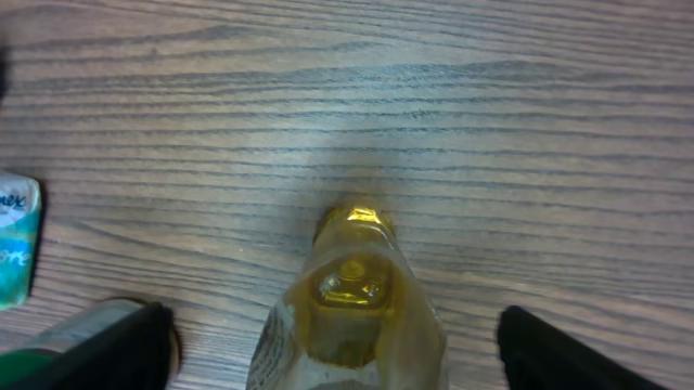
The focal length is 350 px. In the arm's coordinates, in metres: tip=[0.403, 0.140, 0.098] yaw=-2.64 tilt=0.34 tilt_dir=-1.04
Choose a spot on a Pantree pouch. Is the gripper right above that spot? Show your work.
Pantree pouch: at (20, 194)
Spot straight below the gripper: (346, 239)
Gap right in the image ≈ -0.174 m
Gap up in the image ≈ 0.026 m
Image right, in the arm's axes = (cos(yaw), sin(yaw)) = (cos(-2.64), sin(-2.64)) = (-0.877, -0.481)
Image up, in the arm's axes = (-sin(yaw), cos(yaw)) = (0.481, -0.877)
Move = gap right · image right + gap up · image up = -0.174 · (-0.877, -0.481) + 0.026 · (0.481, -0.877) = (0.165, 0.061) m
Goal = tip + move = (0.403, 0.140) + (0.165, 0.061) = (0.568, 0.201) m
Length of the move = √(0.165² + 0.061²) = 0.176 m
Lined up (within 0.02 m)? 0.176 ≥ 0.02, so no
